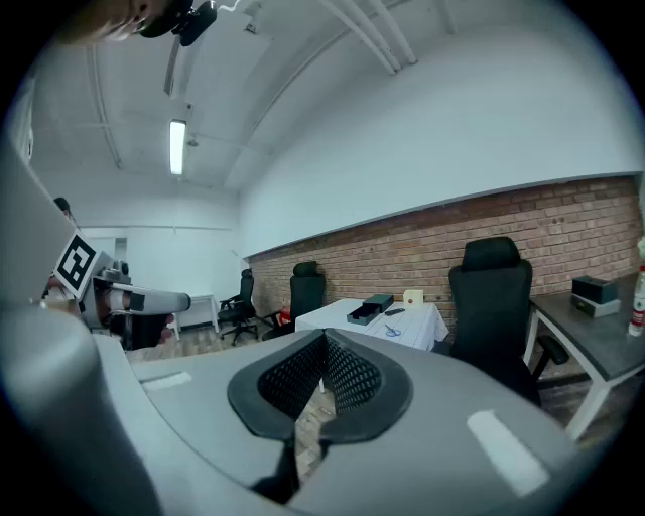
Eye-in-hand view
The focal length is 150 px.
Let me know the depth of the scissors @ <392, 331>. Measure in feet. Answer in a sentence.

The scissors @ <392, 331> sit about 2.2 ft away.

Find the distance between the surface at <430, 263> and the camera. Measure in feet. Answer in a sentence.

It's about 3.1 ft away.

Roughly how far is the surface at <280, 282> from the scissors @ <392, 331> in the actual scene (feet)? Tell me briefly.

Around 6.4 ft.

camera to the surface at <280, 282> distance pls
Measure in feet. Tell me briefly.

Maybe 7.7 ft.

